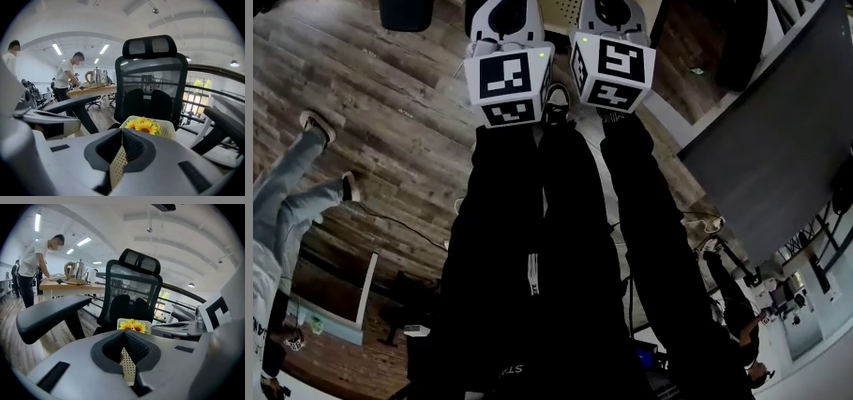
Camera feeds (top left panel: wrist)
How far back from the lens is the flowers @ <144, 125>?
1. 24cm 2. 16cm 3. 50cm 4. 34cm
Answer:
1.
Find the real distance, not the image one, between point <158, 51> and the flowers @ <144, 125>.
1. 91cm 2. 45cm
Answer:
2.
Between point <132, 77> and point <96, 74>, which is nearer the lens?
1. point <132, 77> 2. point <96, 74>
Answer:
1.
Depth to point <144, 74>, please.
1. 17cm 2. 36cm
Answer:
2.
Estimate depth: point <158, 51>.
1. 29cm 2. 43cm 3. 19cm
Answer:
1.
How far is point <129, 51> from me, looking through this camera?
1. 36cm 2. 15cm 3. 56cm 4. 23cm
Answer:
1.
